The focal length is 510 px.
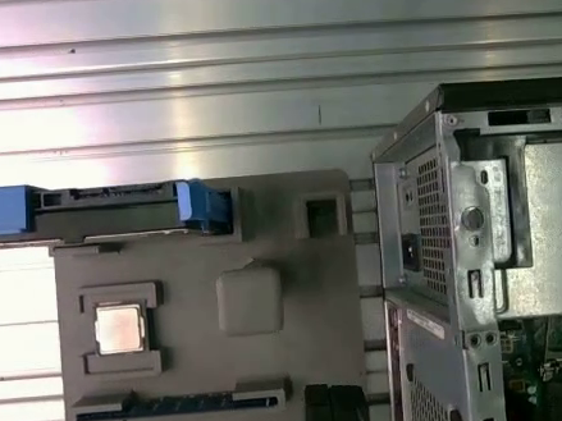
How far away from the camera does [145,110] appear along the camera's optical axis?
0.385 meters

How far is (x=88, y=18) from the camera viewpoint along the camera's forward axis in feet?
1.277

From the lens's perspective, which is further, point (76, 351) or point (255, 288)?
point (76, 351)

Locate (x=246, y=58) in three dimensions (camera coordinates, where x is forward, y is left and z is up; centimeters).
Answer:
(38.6, 2.6, 11.5)

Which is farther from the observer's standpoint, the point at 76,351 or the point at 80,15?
the point at 80,15

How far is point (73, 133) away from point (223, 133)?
11.2 centimetres

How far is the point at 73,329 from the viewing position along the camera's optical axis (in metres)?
0.366

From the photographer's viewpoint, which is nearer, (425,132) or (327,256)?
(425,132)

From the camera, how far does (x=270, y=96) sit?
38.4 centimetres

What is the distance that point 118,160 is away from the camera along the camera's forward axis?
38.3cm

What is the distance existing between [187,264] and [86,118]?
0.441 feet

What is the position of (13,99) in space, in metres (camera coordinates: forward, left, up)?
(0.387, 0.201, 0.084)

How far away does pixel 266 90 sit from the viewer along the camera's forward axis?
0.384 meters

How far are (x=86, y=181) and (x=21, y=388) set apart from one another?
160mm

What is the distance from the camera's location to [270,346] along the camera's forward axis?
1.204 ft

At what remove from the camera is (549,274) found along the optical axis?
0.217m

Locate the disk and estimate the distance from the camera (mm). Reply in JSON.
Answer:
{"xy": [85, 211], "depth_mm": 224}

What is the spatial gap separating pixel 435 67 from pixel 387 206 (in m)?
0.116
